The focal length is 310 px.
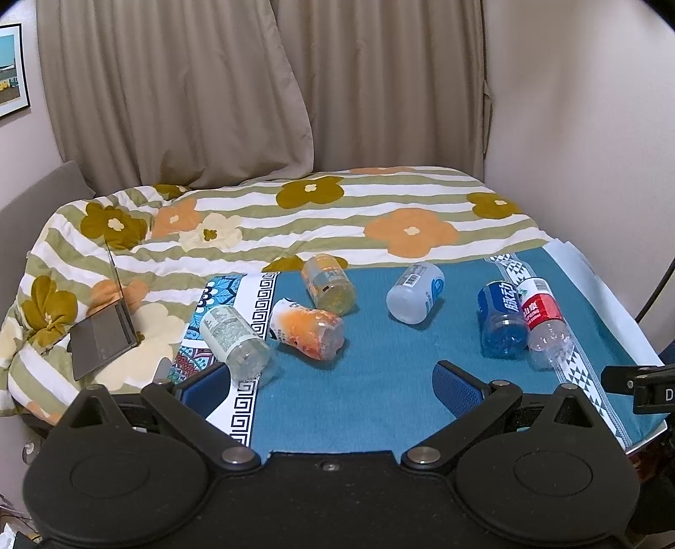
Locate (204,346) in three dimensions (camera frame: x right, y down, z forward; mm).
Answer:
(-183, 77, 425)

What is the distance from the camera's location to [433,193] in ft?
3.746

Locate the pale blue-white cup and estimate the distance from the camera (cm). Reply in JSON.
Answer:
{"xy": [416, 292], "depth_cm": 39.5}

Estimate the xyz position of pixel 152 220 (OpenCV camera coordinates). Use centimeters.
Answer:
(-79.6, -32.1, 120.9)

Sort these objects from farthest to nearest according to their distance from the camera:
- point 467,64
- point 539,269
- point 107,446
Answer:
point 467,64
point 539,269
point 107,446

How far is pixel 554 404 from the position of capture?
0.074 m

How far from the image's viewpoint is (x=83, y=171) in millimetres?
1209

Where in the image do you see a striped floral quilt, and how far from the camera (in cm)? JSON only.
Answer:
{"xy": [338, 211], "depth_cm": 107.0}

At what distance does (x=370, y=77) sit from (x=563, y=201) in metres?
0.986

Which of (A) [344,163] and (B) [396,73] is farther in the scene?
(A) [344,163]

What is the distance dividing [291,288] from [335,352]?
0.164 m

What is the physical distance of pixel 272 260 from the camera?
917mm

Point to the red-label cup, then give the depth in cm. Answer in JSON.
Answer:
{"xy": [544, 319], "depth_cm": 33.4}

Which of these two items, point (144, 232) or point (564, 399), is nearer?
point (564, 399)

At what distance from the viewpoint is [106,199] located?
1108 mm

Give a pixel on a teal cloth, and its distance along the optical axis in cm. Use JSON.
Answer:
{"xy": [359, 380], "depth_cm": 36.9}

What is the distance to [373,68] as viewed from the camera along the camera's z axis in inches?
45.50

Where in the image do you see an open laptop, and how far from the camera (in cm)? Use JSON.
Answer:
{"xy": [106, 334], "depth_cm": 70.3}

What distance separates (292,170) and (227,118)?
15.97 inches

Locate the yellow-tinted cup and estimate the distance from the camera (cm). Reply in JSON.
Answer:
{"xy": [329, 283], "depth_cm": 42.1}

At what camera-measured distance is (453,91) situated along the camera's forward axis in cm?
123.3

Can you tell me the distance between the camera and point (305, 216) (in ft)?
3.504

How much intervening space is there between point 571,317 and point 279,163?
4.394 ft
